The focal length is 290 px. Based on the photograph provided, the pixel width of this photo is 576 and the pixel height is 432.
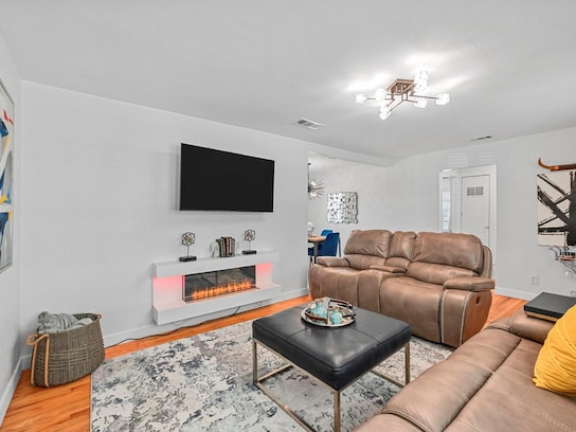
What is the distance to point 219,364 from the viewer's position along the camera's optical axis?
2.41m

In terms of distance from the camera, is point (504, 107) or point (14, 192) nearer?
point (14, 192)

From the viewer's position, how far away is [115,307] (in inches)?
112

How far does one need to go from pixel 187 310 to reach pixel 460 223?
16.6 ft

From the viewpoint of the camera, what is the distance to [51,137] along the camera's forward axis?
8.33 ft

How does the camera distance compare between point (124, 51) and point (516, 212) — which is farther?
point (516, 212)

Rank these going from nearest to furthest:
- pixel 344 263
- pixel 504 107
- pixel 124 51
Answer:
pixel 124 51 < pixel 504 107 < pixel 344 263

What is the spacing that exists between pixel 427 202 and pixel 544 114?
2.34 m

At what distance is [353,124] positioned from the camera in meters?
3.59

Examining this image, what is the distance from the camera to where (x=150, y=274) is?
3044mm

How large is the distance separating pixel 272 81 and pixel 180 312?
243 cm

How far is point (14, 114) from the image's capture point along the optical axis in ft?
7.09

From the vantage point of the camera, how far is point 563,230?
3881 mm

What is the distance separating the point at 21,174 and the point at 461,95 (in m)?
3.89

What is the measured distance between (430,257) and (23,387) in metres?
3.87

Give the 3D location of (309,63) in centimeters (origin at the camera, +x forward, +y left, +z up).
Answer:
(213, -16, 112)

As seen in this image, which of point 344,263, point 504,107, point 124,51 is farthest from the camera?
point 344,263

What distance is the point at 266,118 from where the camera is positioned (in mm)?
3341

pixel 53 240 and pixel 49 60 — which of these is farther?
pixel 53 240

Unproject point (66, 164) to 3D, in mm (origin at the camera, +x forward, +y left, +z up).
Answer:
(2599, 1968, 455)

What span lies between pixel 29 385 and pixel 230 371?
1457 millimetres

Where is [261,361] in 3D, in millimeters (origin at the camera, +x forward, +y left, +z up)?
(2442, 226, -1225)

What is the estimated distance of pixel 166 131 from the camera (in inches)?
124
